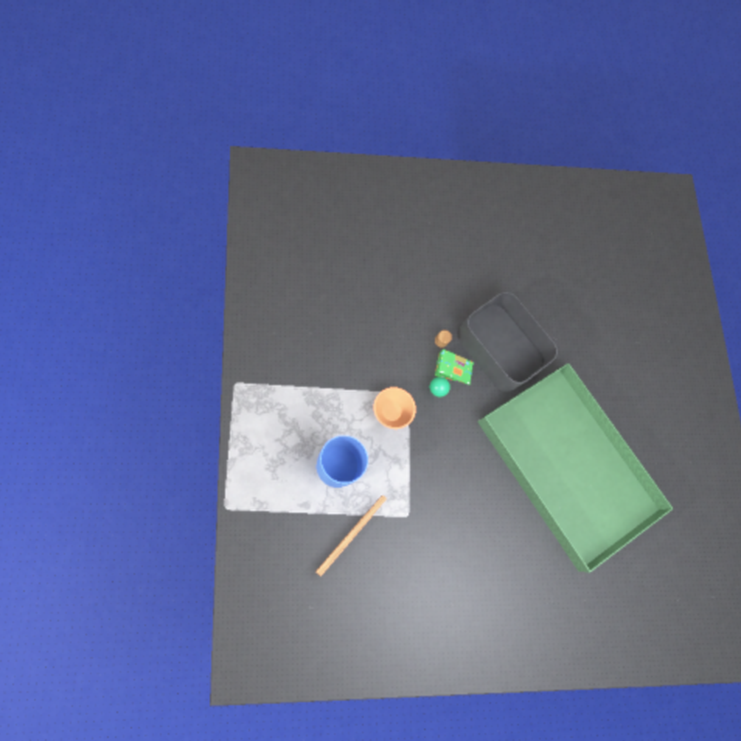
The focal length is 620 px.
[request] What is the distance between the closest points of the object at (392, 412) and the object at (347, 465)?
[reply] 0.074 m
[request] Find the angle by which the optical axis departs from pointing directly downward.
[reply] 19 deg
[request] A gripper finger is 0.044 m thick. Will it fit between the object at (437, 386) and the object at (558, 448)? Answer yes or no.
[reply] Yes
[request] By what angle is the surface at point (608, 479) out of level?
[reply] 0 deg
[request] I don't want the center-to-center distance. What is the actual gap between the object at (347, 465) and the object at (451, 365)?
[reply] 0.237 m
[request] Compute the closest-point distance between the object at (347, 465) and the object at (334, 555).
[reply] 0.058 m
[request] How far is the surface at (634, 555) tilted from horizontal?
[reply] 0 deg
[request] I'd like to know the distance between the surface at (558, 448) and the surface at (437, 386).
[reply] 0.285 m
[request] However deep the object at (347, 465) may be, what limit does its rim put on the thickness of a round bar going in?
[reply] 0.082 m
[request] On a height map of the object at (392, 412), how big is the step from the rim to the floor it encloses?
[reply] 0.027 m
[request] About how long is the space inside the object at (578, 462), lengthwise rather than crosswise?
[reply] 0.341 m
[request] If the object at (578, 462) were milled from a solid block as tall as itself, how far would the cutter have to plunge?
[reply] 0.041 m
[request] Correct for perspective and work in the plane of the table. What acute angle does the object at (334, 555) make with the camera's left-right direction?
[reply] 49 deg
